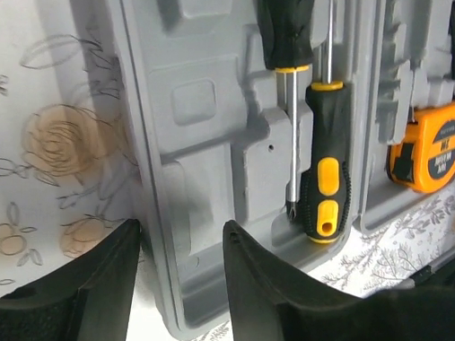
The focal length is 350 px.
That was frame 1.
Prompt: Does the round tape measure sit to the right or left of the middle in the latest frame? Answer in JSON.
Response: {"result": "right"}

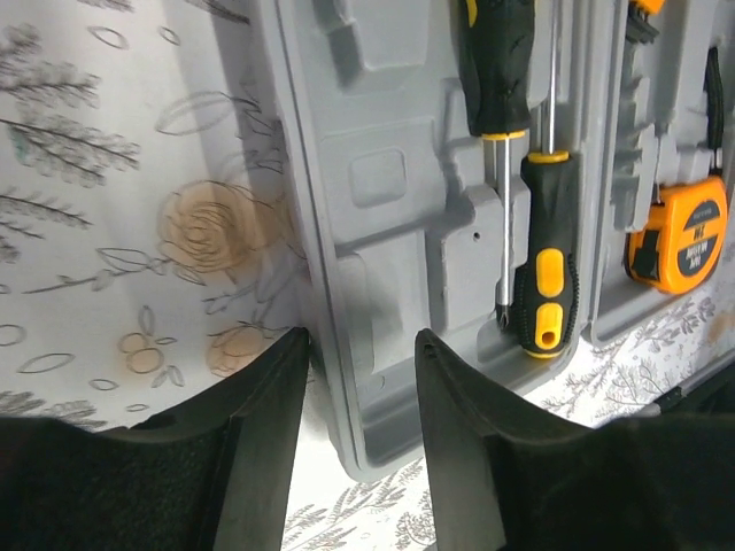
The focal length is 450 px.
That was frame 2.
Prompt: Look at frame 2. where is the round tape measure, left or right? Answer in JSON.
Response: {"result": "right"}

